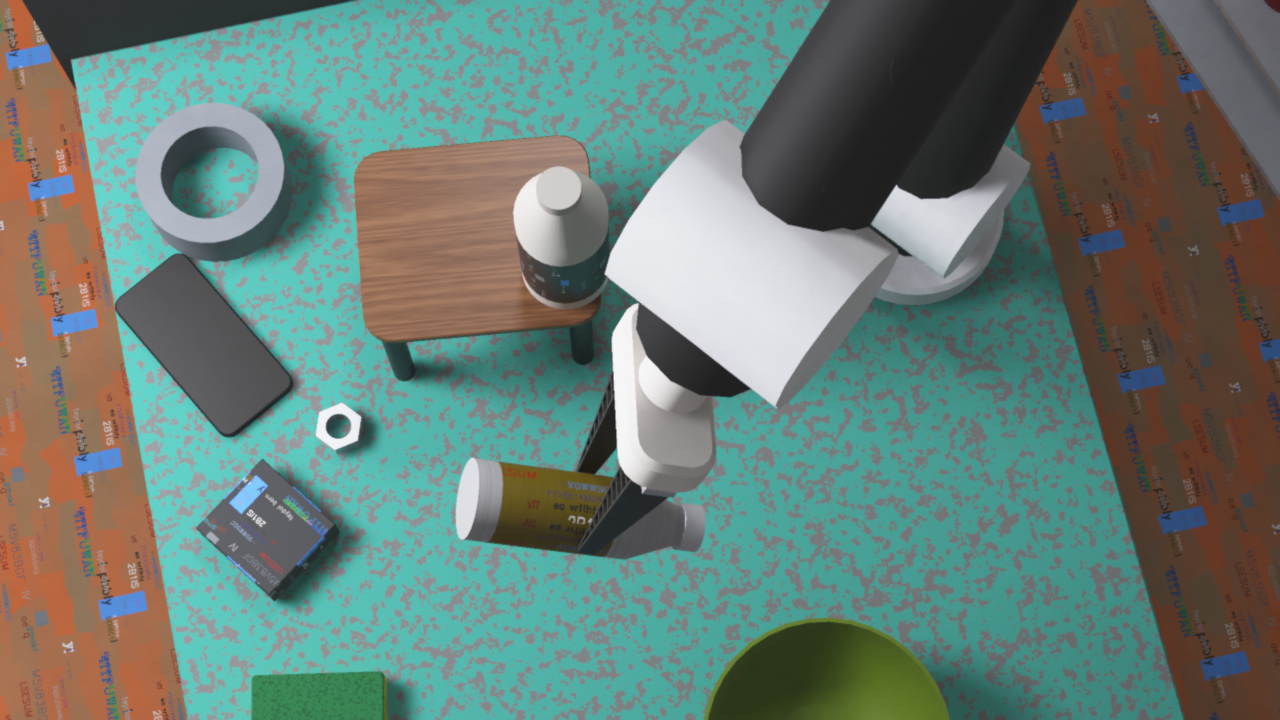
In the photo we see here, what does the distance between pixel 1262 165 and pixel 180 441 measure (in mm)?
1349

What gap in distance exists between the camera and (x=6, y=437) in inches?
102.88

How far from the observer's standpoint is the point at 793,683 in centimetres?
181.2

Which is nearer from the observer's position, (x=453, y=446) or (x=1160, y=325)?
(x=453, y=446)

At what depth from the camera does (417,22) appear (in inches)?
77.43

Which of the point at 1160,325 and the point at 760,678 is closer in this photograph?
the point at 760,678

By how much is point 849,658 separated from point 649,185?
0.41 meters

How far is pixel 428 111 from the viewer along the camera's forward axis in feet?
6.38

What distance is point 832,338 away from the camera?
4.237 feet

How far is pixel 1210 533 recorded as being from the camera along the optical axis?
2.58m

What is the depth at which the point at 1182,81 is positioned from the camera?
2723 millimetres

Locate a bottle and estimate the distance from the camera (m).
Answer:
[563,237], 1.634 m

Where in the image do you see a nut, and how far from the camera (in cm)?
(333, 416), 186.6 cm

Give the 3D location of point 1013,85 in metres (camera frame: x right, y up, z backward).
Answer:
(0.248, 0.183, -1.618)

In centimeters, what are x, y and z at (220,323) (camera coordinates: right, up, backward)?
(-32.6, 2.8, -189.0)

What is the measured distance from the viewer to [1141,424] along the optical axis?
2617mm

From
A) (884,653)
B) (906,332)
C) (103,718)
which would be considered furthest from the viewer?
(103,718)

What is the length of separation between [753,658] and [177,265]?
54.6cm

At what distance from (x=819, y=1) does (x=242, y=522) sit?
24.53 inches
